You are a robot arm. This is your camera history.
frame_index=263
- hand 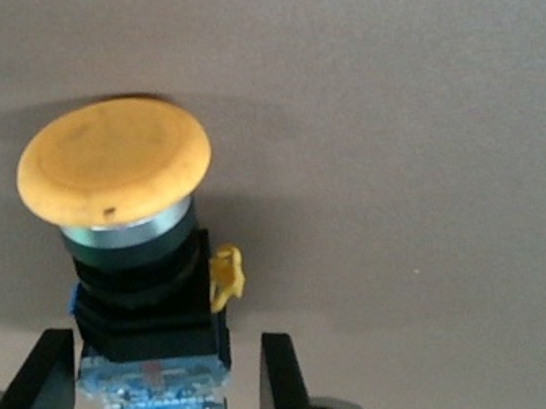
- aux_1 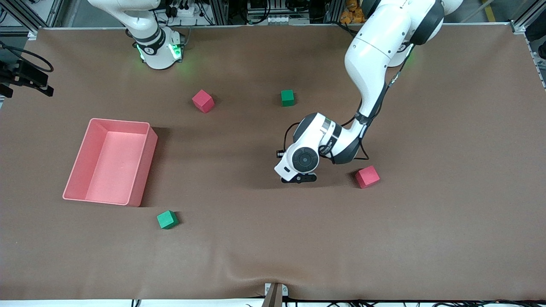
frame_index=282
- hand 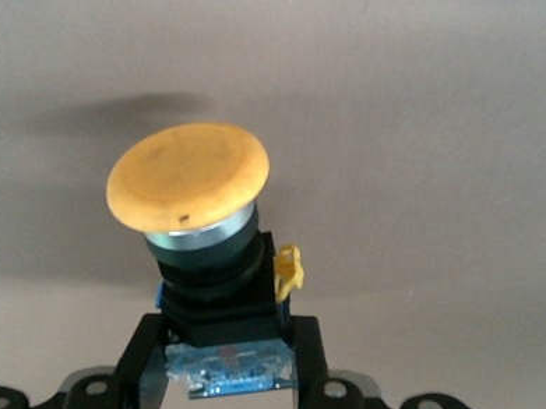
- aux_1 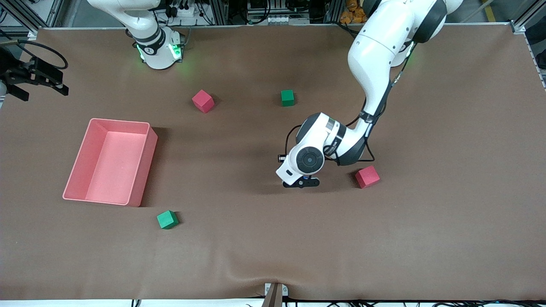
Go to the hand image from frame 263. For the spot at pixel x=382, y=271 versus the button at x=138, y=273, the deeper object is the spot at pixel x=382, y=271.
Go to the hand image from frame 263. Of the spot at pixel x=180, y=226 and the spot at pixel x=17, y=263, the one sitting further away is the spot at pixel x=17, y=263.
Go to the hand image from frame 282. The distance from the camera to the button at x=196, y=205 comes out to 11.2 centimetres.
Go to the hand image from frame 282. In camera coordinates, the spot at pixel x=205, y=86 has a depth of 16.2 centimetres.
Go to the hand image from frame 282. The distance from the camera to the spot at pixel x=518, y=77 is 16.6 centimetres.
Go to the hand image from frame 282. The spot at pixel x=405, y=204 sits 18.9 centimetres from the camera.
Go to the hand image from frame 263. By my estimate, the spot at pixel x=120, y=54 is 12.8 centimetres from the camera.
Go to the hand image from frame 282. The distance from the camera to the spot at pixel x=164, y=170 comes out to 12.1 centimetres.
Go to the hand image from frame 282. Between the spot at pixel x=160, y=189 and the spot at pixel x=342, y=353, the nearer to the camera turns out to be the spot at pixel x=160, y=189.
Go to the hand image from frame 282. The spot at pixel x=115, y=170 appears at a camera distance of 12.4 centimetres.
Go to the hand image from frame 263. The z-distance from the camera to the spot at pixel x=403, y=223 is 16.4 centimetres.
